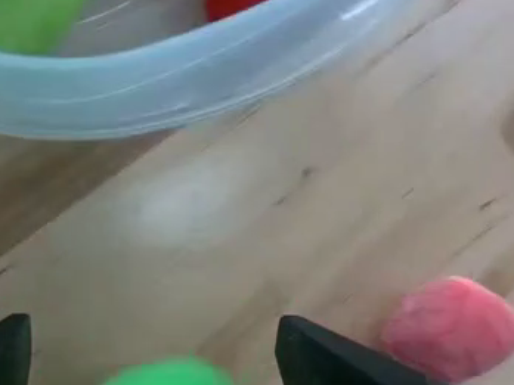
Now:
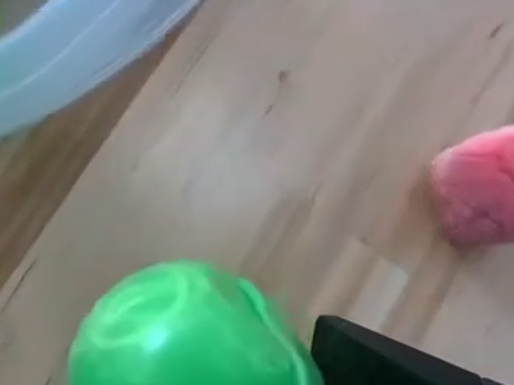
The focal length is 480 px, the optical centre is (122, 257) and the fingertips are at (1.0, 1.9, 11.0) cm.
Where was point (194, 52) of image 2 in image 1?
[232, 120]
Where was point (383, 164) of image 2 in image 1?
[362, 284]
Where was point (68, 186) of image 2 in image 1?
[68, 202]
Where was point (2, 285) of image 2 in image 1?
out of view
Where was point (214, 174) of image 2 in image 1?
[207, 247]
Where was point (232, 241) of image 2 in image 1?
[204, 318]
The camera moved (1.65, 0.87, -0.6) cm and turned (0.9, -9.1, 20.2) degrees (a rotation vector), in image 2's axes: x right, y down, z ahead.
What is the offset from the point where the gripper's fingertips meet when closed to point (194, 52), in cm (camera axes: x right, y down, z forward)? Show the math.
Match in image 1: (232, 120)
Lens distortion: small
Without the rotation = (232, 120) rotated by (-0.9, 9.1, -20.2) degrees = (257, 78)
Disparity in x = 257 - 194 = 63 px
Pixels from centre = 257 - 122 = 135 px
Depth = (focal length * move right - pixels from centre * move ahead) / disparity = (480 * 1.65 - 135 * (-0.6)) / 63 = (792 - (-81)) / 63 = 873 / 63 = 13.9 cm
Right of the camera = (x - centre x) * depth / focal length = (194 - 122) * 13.9 / 480 = 2.1 cm
Down from the camera = (y - centre y) * depth / focal length = (52 - 257) * 13.9 / 480 = -5.9 cm
Offset = (right, down, depth) - fingertips = (2.1, -5.9, 13.9) - (1.0, 1.9, 11.0) = (1.1, -7.8, 2.9) cm
Between the fingers? no
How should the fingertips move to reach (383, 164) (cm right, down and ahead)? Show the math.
Match in image 1: (362, 284)
Lens distortion: small
Without the rotation = (362, 284) rotated by (-0.9, 9.1, -20.2) degrees = (460, 187)
Disparity in x = 460 - 383 = 77 px
Pixels from centre = 460 - 122 = 338 px
Depth = (focal length * move right - pixels from centre * move ahead) / disparity = (480 * 1.65 - 338 * (-0.6)) / 77 = (792 - (-202.8)) / 77 = 994.8 / 77 = 12.9 cm
Right of the camera = (x - centre x) * depth / focal length = (383 - 122) * 12.9 / 480 = 7.0 cm
Down from the camera = (y - centre y) * depth / focal length = (164 - 257) * 12.9 / 480 = -2.5 cm
Offset = (right, down, depth) - fingertips = (7.0, -2.5, 12.9) - (1.0, 1.9, 11.0) = (6.0, -4.4, 1.9) cm
Between the fingers? no
